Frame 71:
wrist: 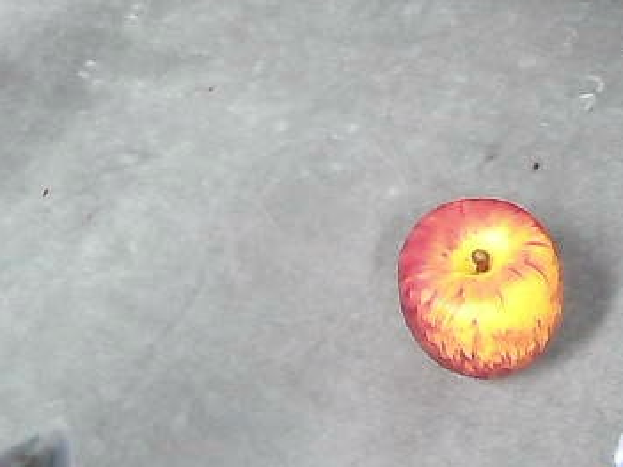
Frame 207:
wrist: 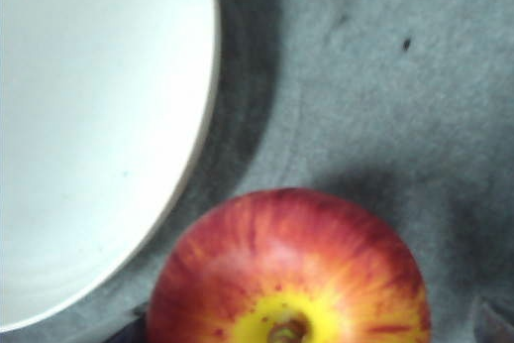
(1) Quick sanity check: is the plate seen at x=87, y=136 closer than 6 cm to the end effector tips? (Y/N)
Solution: N
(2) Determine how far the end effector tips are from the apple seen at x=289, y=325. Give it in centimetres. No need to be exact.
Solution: 4 cm away.
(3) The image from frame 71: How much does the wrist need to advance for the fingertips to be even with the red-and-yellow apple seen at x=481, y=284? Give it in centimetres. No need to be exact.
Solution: About 18 cm, forward only.
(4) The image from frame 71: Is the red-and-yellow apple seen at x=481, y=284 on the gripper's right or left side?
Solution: That's right.
